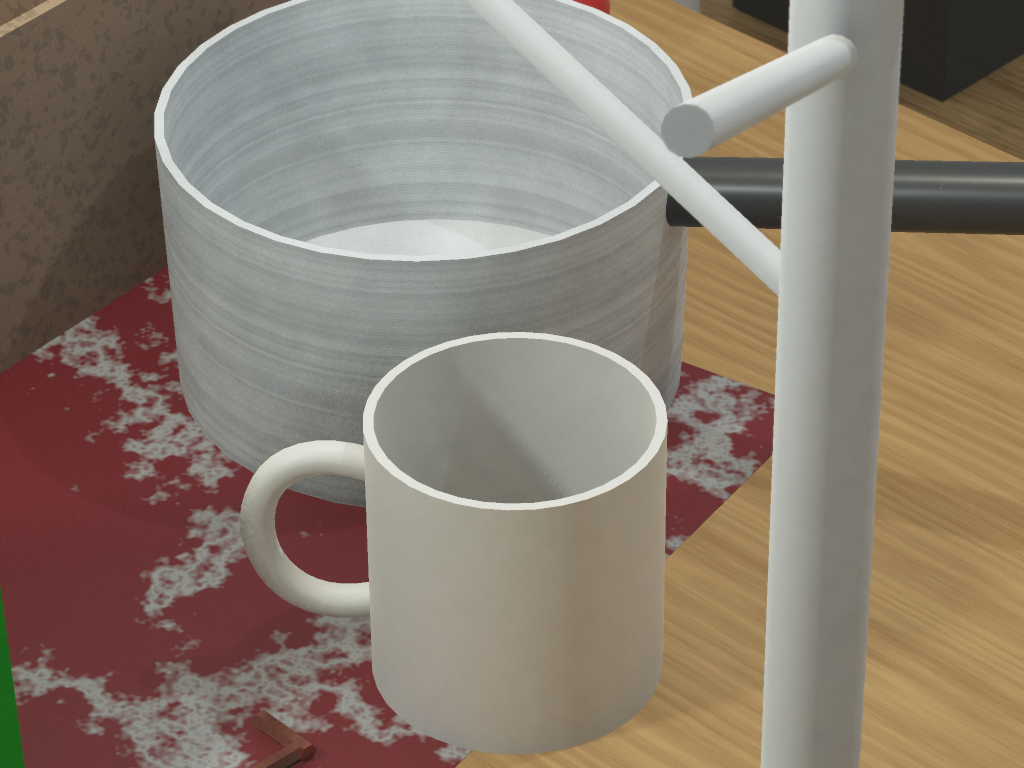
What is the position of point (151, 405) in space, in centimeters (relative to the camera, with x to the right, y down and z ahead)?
(-11.7, 0.7, 123.7)

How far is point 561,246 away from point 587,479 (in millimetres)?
70

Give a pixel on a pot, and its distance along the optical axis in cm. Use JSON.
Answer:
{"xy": [436, 177], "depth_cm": 131.0}

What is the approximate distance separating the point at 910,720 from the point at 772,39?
2.17 m

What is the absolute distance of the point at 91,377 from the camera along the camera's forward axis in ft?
4.10

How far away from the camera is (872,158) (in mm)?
724

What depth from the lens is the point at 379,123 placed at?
1296 millimetres

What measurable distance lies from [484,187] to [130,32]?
0.14 m

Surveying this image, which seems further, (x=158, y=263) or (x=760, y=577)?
(x=158, y=263)

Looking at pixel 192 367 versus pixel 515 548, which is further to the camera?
pixel 192 367

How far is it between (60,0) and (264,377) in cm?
14.1

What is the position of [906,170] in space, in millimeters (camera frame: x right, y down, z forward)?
(118, -64, 1147)

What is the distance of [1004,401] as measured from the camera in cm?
123.5

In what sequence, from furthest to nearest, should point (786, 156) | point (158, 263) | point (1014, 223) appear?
point (158, 263) → point (1014, 223) → point (786, 156)

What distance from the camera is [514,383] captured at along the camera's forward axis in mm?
1122

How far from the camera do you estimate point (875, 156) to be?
724mm

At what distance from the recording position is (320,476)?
1.19 metres

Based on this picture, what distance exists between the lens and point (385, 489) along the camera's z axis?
3.495 ft
